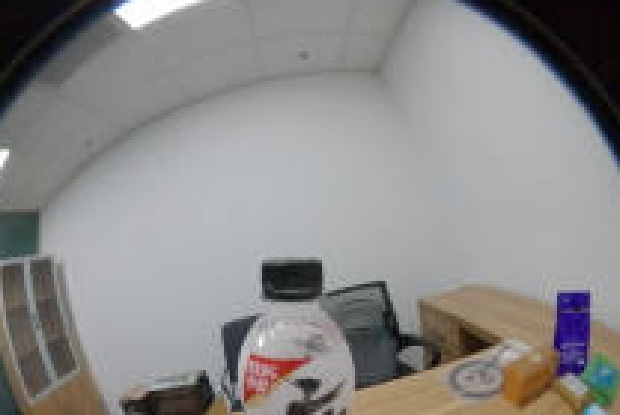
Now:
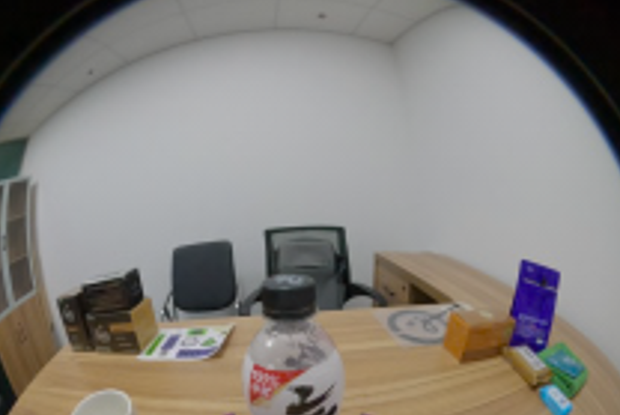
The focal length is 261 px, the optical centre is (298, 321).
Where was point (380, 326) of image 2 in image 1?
[443, 389]
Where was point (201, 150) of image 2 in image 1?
[229, 224]
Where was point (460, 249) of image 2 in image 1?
[496, 276]
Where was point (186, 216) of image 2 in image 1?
[227, 292]
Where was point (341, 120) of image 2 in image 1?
[356, 170]
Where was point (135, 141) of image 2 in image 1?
[159, 220]
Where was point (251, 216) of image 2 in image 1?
hidden
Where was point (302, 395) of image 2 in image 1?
moved
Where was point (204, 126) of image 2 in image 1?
[226, 199]
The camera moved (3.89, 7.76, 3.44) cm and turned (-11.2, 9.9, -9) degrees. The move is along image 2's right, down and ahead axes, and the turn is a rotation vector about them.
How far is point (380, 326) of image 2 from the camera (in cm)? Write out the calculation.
In image 1: (443, 389)
Lens distortion: too large to triangulate
Depth ≈ 55.9 cm
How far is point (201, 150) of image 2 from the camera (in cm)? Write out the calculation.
In image 1: (229, 224)
Lens distortion: too large to triangulate
Depth ≈ 132.4 cm
